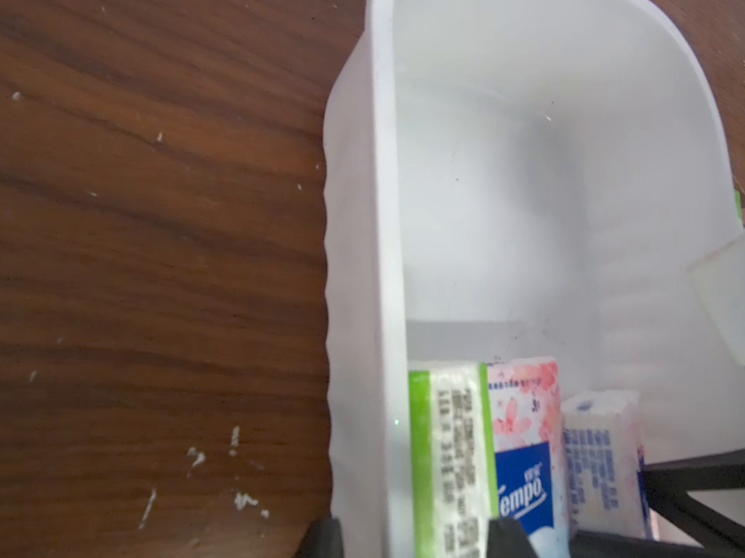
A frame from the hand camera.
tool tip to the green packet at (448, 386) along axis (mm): 28
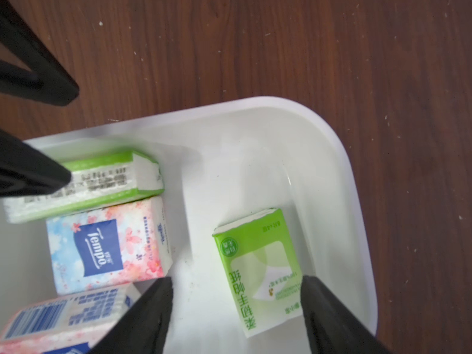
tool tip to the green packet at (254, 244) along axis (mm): 49
